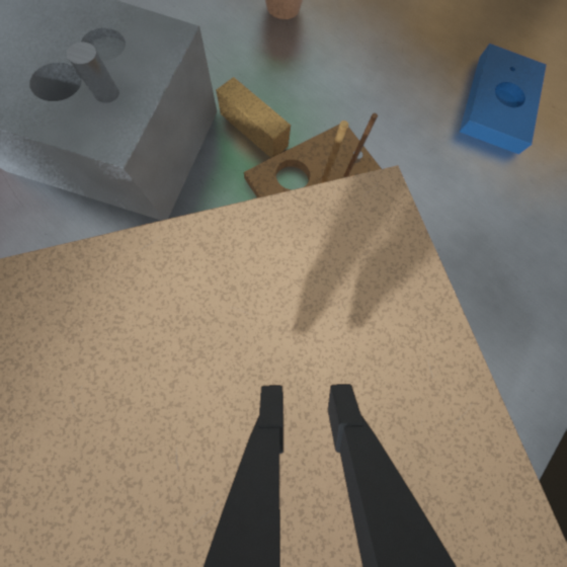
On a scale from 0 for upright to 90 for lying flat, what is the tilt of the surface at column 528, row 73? 90°.
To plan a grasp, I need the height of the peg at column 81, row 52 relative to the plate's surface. 0.024 m.
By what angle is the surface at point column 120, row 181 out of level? 90°.
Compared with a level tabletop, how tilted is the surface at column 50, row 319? 0°.
